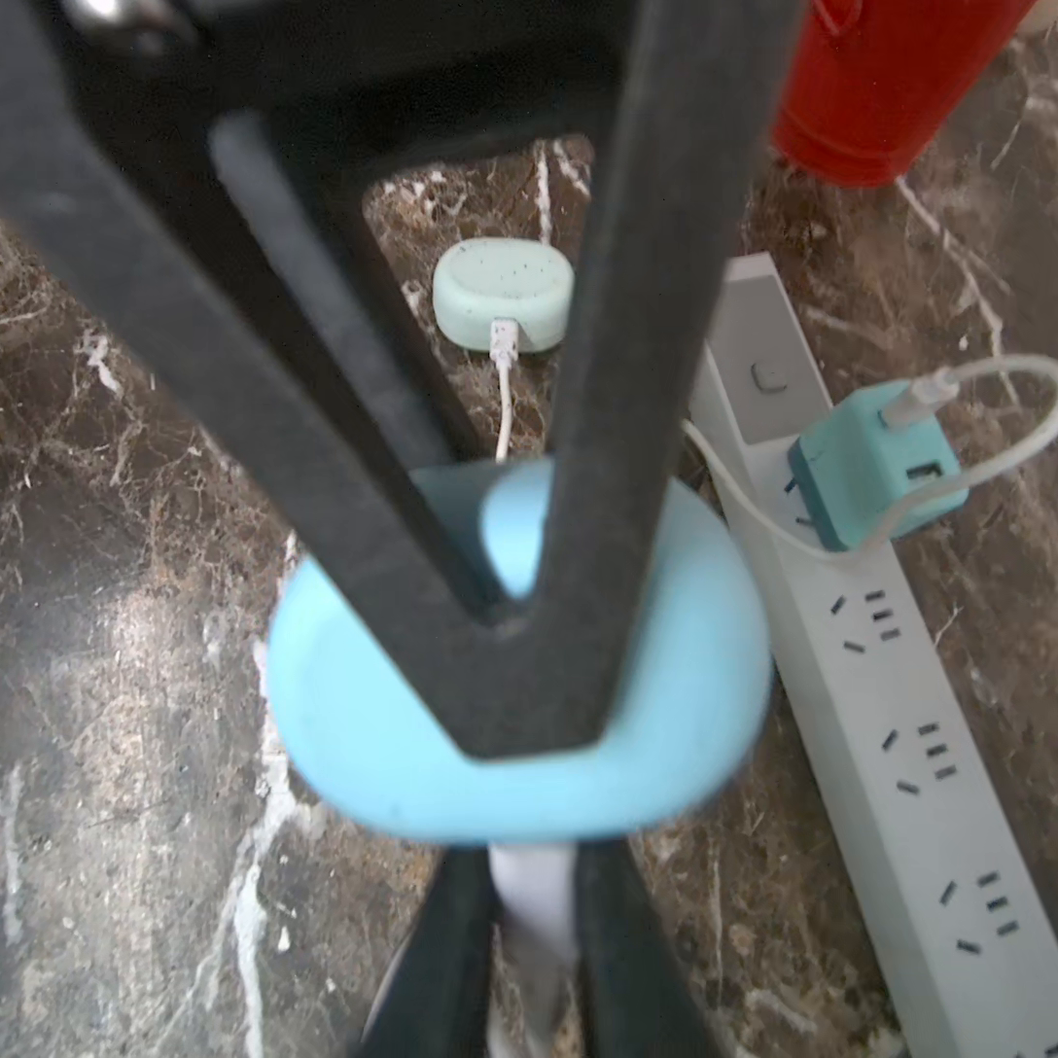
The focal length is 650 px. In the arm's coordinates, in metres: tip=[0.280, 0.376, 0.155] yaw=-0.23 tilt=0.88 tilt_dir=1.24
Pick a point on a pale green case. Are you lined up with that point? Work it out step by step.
Pale green case: at (505, 296)
Going straight down, the gripper lands at: (536, 843)
Offset right in the image ≈ 0.000 m
Offset up in the image ≈ 0.170 m
Image right, in the arm's axes = (cos(yaw), sin(yaw)) = (cos(-0.23), sin(-0.23)) = (0.974, -0.228)
Image up, in the arm's axes = (-sin(yaw), cos(yaw)) = (0.228, 0.974)
Move = offset right · image right + offset up · image up = 0.000 · (0.974, -0.228) + 0.170 · (0.228, 0.974) = (0.039, 0.166) m
Goal = tip + move = (0.280, 0.376) + (0.039, 0.166) = (0.319, 0.542) m
Length of the move = √(0.039² + 0.166²) = 0.171 m
Lined up (within 0.02 m)? 0.171 ≥ 0.02, so no
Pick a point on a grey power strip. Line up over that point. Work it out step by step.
Grey power strip: at (905, 749)
Going straight down, the gripper lands at: (536, 843)
Offset right in the image ≈ 0.135 m
Offset up in the image ≈ 0.017 m
Image right, in the arm's axes = (cos(yaw), sin(yaw)) = (cos(-0.23), sin(-0.23)) = (0.974, -0.228)
Image up, in the arm's axes = (-sin(yaw), cos(yaw)) = (0.228, 0.974)
Move = offset right · image right + offset up · image up = 0.135 · (0.974, -0.228) + 0.017 · (0.228, 0.974) = (0.135, -0.014) m
Goal = tip + move = (0.280, 0.376) + (0.135, -0.014) = (0.415, 0.362) m
Length of the move = √(0.135² + (-0.014)²) = 0.136 m
Lined up before the move (within 0.02 m)? 0.136 ≥ 0.02, so no
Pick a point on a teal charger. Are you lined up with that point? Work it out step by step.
Teal charger: at (879, 477)
Going straight down, the gripper lands at: (536, 843)
Offset right in the image ≈ 0.111 m
Offset up in the image ≈ 0.086 m
Image right, in the arm's axes = (cos(yaw), sin(yaw)) = (cos(-0.23), sin(-0.23)) = (0.974, -0.228)
Image up, in the arm's axes = (-sin(yaw), cos(yaw)) = (0.228, 0.974)
Move = offset right · image right + offset up · image up = 0.111 · (0.974, -0.228) + 0.086 · (0.228, 0.974) = (0.128, 0.058) m
Goal = tip + move = (0.280, 0.376) + (0.128, 0.058) = (0.408, 0.434) m
Length of the move = √(0.128² + 0.058²) = 0.141 m
Lined up (within 0.02 m)? 0.141 ≥ 0.02, so no
